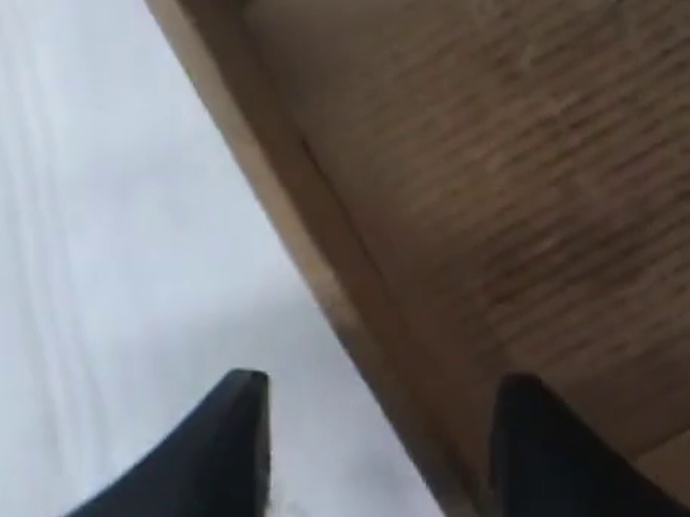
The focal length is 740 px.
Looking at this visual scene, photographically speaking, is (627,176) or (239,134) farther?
(627,176)

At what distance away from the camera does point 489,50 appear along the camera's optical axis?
17.3 centimetres

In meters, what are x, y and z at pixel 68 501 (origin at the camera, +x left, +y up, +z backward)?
(0.065, -0.057, -0.181)

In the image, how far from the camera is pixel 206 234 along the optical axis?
0.575 ft

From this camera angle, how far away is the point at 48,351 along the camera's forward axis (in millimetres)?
181

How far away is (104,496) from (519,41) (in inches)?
5.39

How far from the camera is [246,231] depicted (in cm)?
17.4

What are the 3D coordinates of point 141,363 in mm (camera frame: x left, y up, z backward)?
(48, -25, -178)

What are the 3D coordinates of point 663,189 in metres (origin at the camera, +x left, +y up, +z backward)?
(-0.075, 0.016, -0.171)

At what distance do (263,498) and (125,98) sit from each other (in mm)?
104

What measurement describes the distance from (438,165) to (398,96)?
0.76 inches

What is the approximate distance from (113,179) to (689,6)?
0.464 feet

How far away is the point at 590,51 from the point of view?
171mm

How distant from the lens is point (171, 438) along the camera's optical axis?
94 millimetres

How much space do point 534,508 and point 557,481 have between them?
0.43 inches

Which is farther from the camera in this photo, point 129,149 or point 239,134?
point 129,149

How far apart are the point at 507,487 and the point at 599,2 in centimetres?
11.8

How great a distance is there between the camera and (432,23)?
0.174 metres

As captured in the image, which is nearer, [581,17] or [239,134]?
[239,134]

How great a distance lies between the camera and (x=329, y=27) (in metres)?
0.174

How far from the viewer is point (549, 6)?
0.564ft
